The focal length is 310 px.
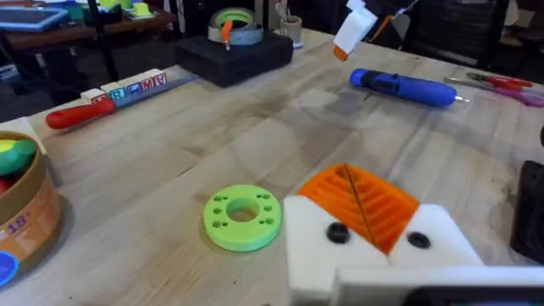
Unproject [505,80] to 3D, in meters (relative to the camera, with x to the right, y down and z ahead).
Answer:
(0.545, -0.175, 0.715)

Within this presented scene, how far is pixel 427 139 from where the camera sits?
0.521 meters

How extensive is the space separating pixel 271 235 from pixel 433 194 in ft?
0.776

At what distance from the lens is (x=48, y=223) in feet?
1.003

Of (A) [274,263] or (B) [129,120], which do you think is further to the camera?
(B) [129,120]

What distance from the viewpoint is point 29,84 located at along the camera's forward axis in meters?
2.172

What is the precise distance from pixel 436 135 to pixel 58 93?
146.9cm

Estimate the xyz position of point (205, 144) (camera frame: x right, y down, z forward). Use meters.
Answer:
(-0.101, -0.018, 0.485)

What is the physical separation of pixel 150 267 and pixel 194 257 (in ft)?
0.142

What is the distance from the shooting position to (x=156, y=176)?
0.423 meters

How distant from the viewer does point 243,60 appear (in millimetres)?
648

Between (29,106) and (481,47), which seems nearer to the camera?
(481,47)

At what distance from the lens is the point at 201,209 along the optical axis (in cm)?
37.7

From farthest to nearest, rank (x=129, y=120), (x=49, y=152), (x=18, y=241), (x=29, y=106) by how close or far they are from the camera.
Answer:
1. (x=29, y=106)
2. (x=129, y=120)
3. (x=49, y=152)
4. (x=18, y=241)

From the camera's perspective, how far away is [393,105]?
616 mm

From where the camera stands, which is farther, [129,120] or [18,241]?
[129,120]

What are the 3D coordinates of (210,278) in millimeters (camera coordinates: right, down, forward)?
(-59, 121, 306)

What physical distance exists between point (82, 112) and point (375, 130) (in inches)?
19.36

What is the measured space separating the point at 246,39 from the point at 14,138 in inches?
18.99

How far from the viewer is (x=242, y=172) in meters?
0.436

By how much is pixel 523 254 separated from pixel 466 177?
0.431 ft

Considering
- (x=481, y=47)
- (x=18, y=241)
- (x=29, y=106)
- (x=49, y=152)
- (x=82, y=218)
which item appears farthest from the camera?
(x=29, y=106)

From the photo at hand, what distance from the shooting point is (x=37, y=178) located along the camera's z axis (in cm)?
28.4
